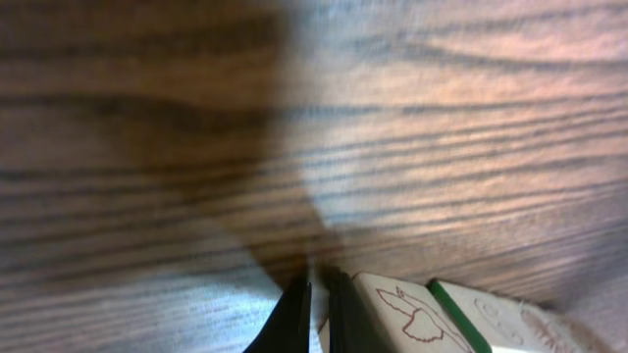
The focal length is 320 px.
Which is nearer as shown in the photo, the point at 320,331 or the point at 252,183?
the point at 252,183

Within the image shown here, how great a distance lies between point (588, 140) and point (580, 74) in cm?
2.5

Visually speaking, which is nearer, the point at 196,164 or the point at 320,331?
the point at 196,164

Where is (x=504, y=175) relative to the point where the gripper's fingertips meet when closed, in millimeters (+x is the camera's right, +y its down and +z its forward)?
(59, -34, 2)

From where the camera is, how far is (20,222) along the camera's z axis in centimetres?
6.7

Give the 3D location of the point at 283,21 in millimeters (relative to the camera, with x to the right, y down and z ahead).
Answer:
(-6, -31, 63)

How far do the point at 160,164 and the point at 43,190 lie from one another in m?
0.023

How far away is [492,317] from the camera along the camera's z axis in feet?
0.343

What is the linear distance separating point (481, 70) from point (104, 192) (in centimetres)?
9.3

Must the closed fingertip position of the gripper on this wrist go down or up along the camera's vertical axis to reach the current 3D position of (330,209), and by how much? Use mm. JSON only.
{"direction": "up", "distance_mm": 25}

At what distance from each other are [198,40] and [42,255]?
0.060 metres

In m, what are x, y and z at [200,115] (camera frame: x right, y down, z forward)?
(-0.024, -0.013, 0.067)

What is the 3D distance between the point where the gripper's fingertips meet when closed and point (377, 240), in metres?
0.024

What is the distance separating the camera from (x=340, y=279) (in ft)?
0.283

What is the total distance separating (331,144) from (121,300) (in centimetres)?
6.7

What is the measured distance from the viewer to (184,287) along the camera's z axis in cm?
8.5

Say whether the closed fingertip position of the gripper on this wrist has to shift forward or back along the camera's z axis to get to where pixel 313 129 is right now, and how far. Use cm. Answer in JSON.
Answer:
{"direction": "back", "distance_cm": 2.0}

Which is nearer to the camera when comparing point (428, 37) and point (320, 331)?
point (428, 37)

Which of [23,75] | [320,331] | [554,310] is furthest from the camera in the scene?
[554,310]

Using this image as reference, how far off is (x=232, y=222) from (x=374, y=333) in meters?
0.042

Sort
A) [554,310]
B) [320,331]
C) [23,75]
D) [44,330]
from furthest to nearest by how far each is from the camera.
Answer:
1. [554,310]
2. [320,331]
3. [44,330]
4. [23,75]

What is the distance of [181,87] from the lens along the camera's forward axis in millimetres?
63

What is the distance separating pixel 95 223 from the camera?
7.1cm

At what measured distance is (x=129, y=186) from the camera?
0.228 feet

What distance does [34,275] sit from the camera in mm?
73

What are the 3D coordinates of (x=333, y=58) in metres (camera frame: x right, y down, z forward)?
(0.004, -0.026, 0.069)

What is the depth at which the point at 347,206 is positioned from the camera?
8.7 cm
